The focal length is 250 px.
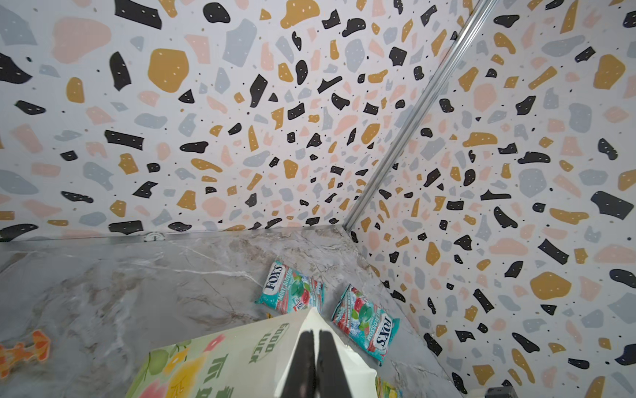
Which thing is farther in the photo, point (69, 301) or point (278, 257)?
point (278, 257)

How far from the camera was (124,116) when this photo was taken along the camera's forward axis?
407mm

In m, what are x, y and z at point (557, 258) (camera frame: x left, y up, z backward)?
(-0.517, -0.120, -0.522)

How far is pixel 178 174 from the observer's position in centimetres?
51.3

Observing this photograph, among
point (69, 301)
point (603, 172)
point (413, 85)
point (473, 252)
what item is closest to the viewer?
point (69, 301)

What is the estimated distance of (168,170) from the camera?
497 mm

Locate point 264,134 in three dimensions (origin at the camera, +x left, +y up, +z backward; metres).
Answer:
(0.119, 0.132, -0.556)

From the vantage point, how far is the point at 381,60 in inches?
23.10

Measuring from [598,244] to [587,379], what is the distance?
0.26 meters

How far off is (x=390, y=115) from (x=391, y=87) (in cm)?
8.2

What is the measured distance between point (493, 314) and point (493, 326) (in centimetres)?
2.8

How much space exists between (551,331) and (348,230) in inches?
23.36

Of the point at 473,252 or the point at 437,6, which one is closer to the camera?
the point at 437,6

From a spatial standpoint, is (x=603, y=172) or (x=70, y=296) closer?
(x=70, y=296)

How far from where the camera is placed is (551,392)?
514mm

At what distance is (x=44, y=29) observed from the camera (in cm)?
31.5

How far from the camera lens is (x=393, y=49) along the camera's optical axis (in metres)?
0.58

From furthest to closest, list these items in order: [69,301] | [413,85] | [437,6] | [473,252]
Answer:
1. [413,85]
2. [473,252]
3. [437,6]
4. [69,301]

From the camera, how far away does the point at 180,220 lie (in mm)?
580

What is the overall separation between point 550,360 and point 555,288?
0.15m

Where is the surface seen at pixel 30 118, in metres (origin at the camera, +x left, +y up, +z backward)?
(0.405, 0.106, -0.355)

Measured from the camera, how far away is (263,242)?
666mm

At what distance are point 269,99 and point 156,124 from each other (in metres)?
0.21
